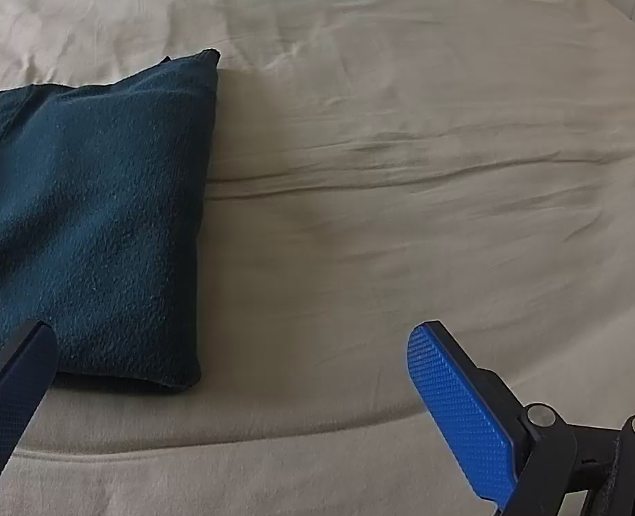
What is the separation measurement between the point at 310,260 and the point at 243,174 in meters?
0.091

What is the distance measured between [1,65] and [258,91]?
333 millimetres

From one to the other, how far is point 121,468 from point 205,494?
0.149 feet

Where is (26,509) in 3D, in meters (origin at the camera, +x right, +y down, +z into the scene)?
(-0.140, 0.141, 0.158)

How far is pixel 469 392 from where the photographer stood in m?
0.086

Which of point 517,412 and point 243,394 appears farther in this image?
point 243,394

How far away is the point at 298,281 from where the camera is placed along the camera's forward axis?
10.71 inches

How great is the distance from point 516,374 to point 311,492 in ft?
0.470

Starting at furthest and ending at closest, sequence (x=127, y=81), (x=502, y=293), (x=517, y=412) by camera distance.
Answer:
(x=127, y=81) → (x=502, y=293) → (x=517, y=412)

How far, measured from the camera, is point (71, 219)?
9.36 inches

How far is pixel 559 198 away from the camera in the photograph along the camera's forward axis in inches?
13.35

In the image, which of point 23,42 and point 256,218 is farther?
point 23,42

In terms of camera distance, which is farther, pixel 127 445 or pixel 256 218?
pixel 256 218

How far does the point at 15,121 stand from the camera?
0.281 meters

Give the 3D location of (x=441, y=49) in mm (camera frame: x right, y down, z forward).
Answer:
(166, -249, 474)

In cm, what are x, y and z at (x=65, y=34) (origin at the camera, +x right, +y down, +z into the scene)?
(-31.5, -28.5, 42.4)

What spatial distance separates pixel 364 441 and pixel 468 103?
0.347 metres

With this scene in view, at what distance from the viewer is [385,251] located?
0.962 feet

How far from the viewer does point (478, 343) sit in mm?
257

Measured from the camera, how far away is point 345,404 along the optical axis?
0.751 feet

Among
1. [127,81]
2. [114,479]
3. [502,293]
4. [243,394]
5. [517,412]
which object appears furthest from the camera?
[127,81]

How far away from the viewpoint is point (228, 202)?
30.2cm

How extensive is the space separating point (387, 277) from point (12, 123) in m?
0.324
